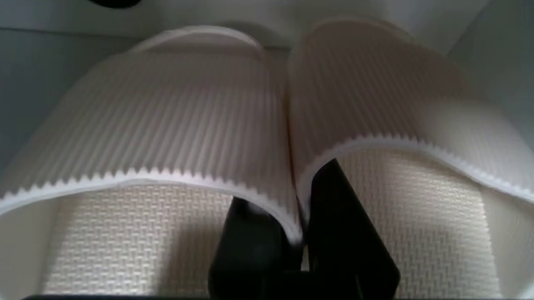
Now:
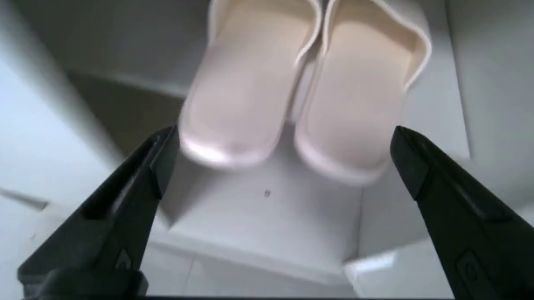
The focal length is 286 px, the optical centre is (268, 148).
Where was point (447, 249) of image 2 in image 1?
on the gripper
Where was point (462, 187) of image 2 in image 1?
on the gripper
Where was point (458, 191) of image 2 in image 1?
on the gripper
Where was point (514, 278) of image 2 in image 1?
on the gripper
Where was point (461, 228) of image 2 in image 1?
on the gripper
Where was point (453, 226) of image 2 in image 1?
on the gripper
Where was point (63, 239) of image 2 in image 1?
on the gripper
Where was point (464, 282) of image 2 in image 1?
on the gripper
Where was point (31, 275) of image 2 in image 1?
on the gripper
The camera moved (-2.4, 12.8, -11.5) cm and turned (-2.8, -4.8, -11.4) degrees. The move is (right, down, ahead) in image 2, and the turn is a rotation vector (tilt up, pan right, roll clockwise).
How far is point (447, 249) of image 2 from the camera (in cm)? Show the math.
In image 1: it moves with the camera, so can't triangulate
Estimated depth ≈ 8.8 cm
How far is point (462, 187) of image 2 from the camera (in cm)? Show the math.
In image 1: it moves with the camera, so can't triangulate
Estimated depth ≈ 8.4 cm
